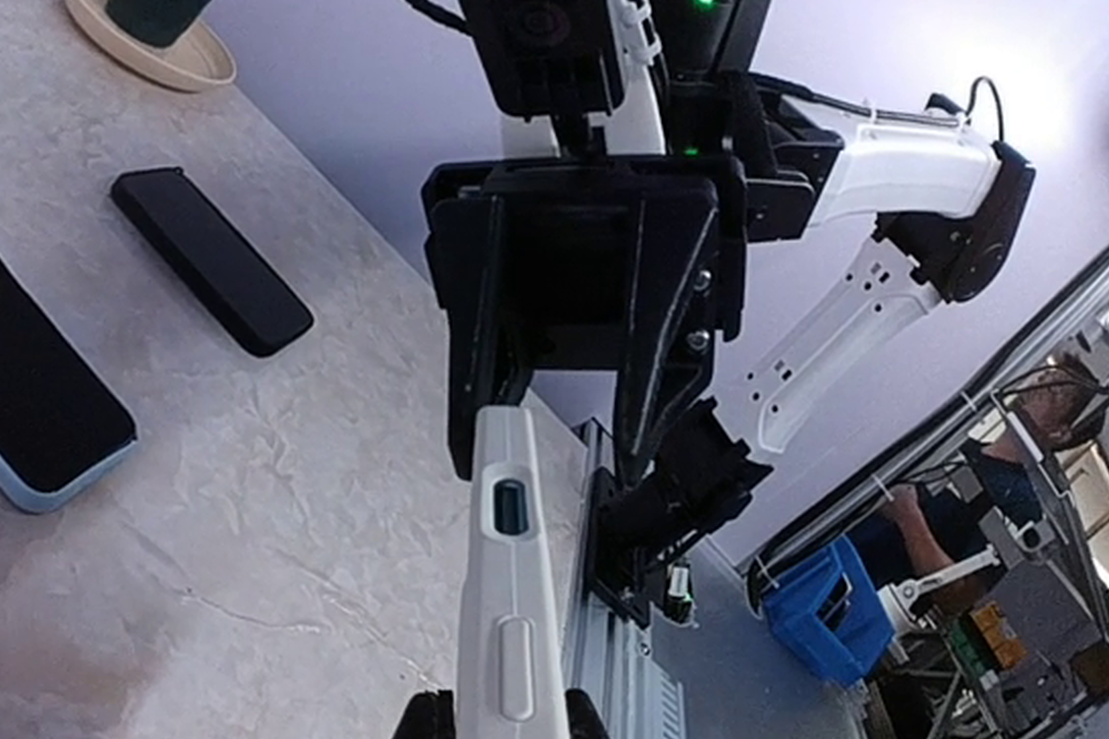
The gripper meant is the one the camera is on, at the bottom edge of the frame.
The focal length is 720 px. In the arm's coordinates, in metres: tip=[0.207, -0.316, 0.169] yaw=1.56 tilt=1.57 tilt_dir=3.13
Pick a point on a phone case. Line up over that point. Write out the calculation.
Phone case: at (21, 493)
Where the gripper would land: below the picture
Error right in the picture ~ -0.088 m
Error up in the picture ~ 0.115 m
Picture right, in the arm's axes = (cos(yaw), sin(yaw)) = (cos(1.56), sin(1.56)) = (0.011, 1.000)
Picture up, in the arm's axes = (-sin(yaw), cos(yaw)) = (-1.000, 0.011)
Move = error right * picture right + error up * picture up = -0.088 * (0.011, 1.000) + 0.115 * (-1.000, 0.011) = (-0.116, -0.087) m
Goal = tip + move = (0.207, -0.316) + (-0.116, -0.087) = (0.091, -0.403) m
Length of the move = sqrt((-0.116)**2 + (-0.087)**2) = 0.145 m
Lined up before moving (within 0.02 m)? 0.145 >= 0.02, so no
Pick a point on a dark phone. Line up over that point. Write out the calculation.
Dark phone: at (202, 245)
Where the gripper would land: below the picture
Error right in the picture ~ -0.107 m
Error up in the picture ~ 0.348 m
Picture right, in the arm's axes = (cos(yaw), sin(yaw)) = (cos(1.56), sin(1.56)) = (0.011, 1.000)
Picture up, in the arm's axes = (-sin(yaw), cos(yaw)) = (-1.000, 0.011)
Move = error right * picture right + error up * picture up = -0.107 * (0.011, 1.000) + 0.348 * (-1.000, 0.011) = (-0.349, -0.103) m
Goal = tip + move = (0.207, -0.316) + (-0.349, -0.103) = (-0.142, -0.419) m
Length of the move = sqrt((-0.349)**2 + (-0.103)**2) = 0.364 m
Lined up before moving (within 0.02 m)? 0.364 >= 0.02, so no
